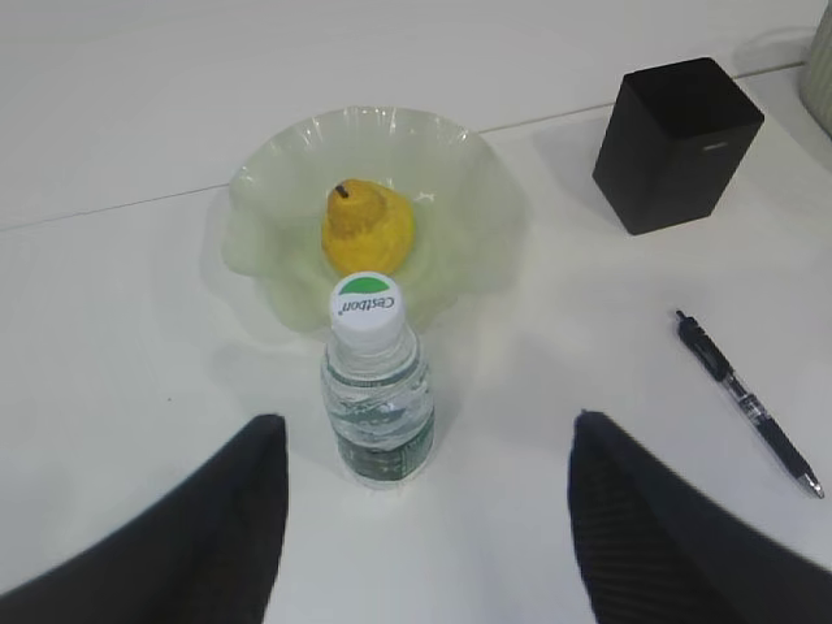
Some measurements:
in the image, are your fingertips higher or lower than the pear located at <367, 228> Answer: lower
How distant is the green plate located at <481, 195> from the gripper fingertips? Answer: 15.2 in
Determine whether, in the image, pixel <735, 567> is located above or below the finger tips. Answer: below
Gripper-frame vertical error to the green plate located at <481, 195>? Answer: down by 1.4 in
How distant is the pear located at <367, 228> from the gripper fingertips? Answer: 13.0 in
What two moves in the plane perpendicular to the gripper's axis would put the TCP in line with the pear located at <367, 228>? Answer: left by 1.5 in and down by 1.8 in
